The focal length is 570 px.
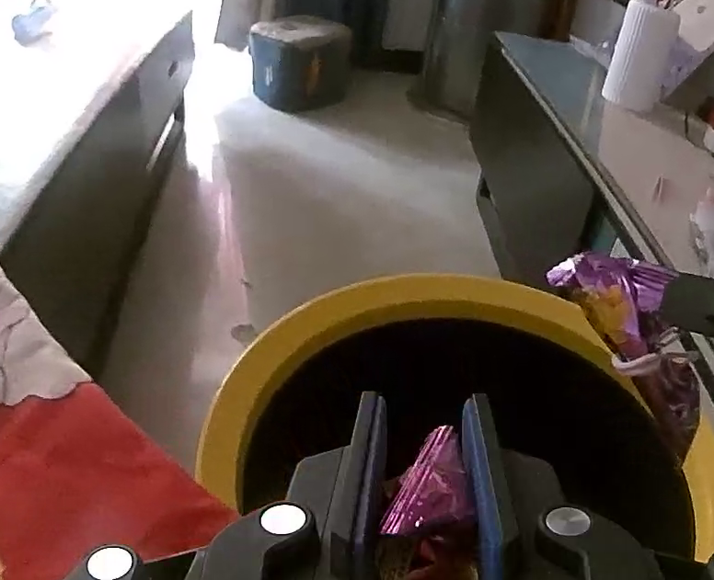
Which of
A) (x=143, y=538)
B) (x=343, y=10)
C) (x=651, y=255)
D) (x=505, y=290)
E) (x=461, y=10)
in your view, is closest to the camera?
(x=143, y=538)

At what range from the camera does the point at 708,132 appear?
791 mm

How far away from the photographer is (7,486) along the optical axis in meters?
0.153

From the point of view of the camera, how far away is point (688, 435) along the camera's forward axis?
16.6 centimetres

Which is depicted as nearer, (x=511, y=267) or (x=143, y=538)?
(x=143, y=538)

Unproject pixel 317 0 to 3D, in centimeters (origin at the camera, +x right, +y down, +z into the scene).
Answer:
(-15.6, -98.9, 176.1)

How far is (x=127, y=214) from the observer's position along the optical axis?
998 millimetres

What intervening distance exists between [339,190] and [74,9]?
831mm

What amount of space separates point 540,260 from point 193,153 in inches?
39.90

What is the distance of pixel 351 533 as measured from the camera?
0.076 metres

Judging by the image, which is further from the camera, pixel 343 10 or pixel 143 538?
pixel 343 10

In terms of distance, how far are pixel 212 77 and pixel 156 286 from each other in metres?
1.113

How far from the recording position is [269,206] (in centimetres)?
133.1

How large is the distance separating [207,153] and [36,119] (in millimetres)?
826

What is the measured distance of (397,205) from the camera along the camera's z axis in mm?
1365

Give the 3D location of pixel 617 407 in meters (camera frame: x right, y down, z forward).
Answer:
(0.158, 0.074, 0.314)

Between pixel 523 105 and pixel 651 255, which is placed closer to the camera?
pixel 651 255

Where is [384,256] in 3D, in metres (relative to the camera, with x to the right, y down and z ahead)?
(0.058, -0.071, 1.218)

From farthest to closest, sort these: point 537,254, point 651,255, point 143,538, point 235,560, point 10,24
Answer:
point 10,24
point 537,254
point 651,255
point 143,538
point 235,560

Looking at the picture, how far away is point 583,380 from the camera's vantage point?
33.1 centimetres

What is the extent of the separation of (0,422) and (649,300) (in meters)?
0.232

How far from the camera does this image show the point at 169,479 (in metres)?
0.166

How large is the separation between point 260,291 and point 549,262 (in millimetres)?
555
